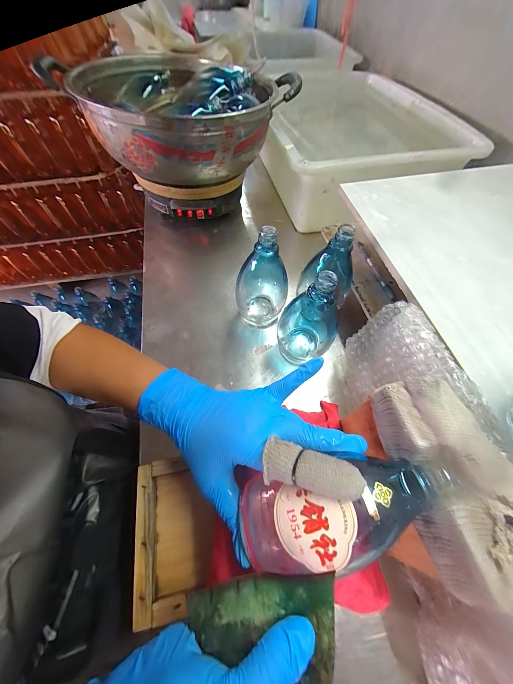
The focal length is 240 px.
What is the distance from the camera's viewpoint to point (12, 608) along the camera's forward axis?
0.143 meters

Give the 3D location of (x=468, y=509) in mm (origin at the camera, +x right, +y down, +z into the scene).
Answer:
(130, 102, 145)

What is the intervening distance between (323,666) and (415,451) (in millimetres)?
130

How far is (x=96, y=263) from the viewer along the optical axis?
45.88 inches

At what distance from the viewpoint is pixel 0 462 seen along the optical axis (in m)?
0.156

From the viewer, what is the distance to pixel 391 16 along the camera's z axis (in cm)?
67.7

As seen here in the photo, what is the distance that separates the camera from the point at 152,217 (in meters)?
0.523

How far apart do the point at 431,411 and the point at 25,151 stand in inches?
52.01

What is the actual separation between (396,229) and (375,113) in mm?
697

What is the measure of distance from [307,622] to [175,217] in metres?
0.603

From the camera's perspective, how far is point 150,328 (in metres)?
0.366

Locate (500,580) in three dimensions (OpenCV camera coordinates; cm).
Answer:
(13.1, 12.8, 12.7)

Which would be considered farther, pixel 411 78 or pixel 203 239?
pixel 411 78

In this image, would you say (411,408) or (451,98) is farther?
(451,98)

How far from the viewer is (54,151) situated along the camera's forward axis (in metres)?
0.816

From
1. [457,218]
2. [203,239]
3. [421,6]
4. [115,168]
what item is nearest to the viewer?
[457,218]

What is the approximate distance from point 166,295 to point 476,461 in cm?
42.6

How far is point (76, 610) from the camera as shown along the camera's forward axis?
21.9 centimetres

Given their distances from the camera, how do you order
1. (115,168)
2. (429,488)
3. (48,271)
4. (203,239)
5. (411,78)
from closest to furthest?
(429,488)
(203,239)
(411,78)
(115,168)
(48,271)

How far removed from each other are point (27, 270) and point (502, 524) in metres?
1.700

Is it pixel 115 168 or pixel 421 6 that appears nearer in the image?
pixel 421 6

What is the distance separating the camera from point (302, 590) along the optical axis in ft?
0.466

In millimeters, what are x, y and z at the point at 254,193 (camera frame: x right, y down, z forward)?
(-5, -389, 618)
